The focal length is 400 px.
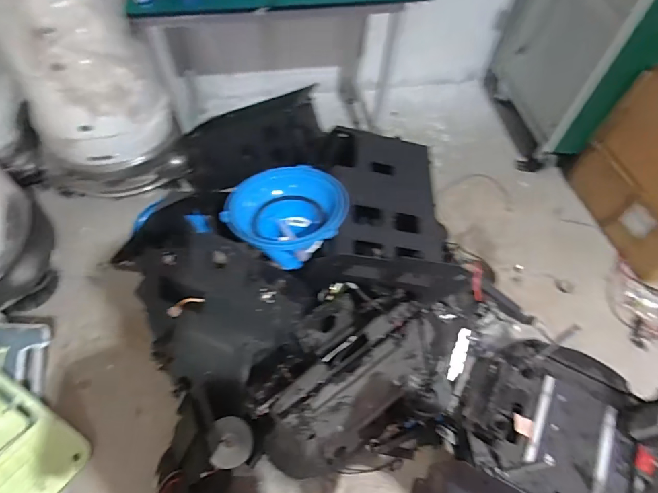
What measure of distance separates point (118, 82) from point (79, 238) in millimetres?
655

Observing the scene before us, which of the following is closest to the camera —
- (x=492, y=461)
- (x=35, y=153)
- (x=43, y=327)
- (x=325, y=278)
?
(x=325, y=278)

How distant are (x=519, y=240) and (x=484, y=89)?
1012 millimetres

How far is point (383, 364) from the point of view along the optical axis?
1.023 m

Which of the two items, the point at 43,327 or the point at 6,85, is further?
the point at 6,85

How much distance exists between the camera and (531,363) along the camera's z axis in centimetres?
129.1

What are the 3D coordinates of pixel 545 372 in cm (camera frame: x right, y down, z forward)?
(68.2, 40.0, 127.7)

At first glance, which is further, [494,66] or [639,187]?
[494,66]

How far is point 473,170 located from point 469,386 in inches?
41.19

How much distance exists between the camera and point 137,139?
160.3cm

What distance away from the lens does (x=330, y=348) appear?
97.5 centimetres

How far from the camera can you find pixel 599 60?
1503 mm

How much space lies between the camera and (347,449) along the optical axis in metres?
1.122

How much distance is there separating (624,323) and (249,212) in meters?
1.410

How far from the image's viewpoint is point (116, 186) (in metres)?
1.689

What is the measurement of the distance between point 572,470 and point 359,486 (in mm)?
598

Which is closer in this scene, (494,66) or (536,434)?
(536,434)

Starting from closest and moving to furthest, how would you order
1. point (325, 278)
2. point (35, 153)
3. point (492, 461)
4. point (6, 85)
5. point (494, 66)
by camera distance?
point (325, 278), point (492, 461), point (6, 85), point (35, 153), point (494, 66)

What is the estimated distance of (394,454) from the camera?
120.0cm

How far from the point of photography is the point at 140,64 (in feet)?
4.927

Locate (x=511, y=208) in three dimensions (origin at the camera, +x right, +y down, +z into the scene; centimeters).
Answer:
(80.0, -16.4, 181.0)

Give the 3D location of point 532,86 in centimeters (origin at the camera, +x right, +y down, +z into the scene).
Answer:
(89.7, -70.5, 185.3)

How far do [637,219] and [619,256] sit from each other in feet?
0.526
